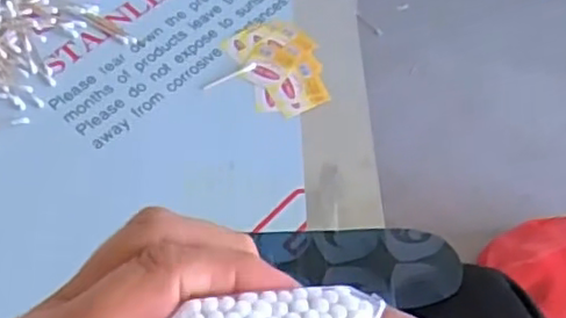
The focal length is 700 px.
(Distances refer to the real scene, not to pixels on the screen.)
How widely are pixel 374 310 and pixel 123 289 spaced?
0.233 ft

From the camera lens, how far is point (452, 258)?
20.11 inches

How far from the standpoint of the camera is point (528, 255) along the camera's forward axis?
869mm

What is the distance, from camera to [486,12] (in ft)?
4.186

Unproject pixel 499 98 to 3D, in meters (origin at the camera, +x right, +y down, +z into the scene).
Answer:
(0.353, -0.100, 1.162)

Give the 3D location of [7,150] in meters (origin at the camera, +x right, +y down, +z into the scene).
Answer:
(-0.218, -0.007, 0.543)

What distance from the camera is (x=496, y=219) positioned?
3.258 feet

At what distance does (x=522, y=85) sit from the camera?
1.187 meters

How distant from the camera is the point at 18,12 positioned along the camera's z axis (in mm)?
596

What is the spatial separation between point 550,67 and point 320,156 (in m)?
0.803

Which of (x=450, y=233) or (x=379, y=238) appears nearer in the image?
(x=379, y=238)

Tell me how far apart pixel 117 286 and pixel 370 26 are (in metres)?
1.098

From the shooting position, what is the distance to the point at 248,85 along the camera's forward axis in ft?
1.919

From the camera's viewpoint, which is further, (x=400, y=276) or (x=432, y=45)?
(x=432, y=45)

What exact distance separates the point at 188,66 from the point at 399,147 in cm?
55.6

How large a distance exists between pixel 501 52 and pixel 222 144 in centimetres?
81.7

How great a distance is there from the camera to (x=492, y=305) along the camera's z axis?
48.4 cm

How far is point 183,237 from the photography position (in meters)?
0.212

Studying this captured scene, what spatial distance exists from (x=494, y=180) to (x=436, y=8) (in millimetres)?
378

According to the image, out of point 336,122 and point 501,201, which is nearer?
point 336,122

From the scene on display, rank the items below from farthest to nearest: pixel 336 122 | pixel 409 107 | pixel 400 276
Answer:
1. pixel 409 107
2. pixel 336 122
3. pixel 400 276

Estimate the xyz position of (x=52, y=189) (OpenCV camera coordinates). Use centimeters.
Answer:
(-18.0, 2.4, 54.0)

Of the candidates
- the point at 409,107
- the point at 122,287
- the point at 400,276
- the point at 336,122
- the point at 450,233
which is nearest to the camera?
the point at 122,287
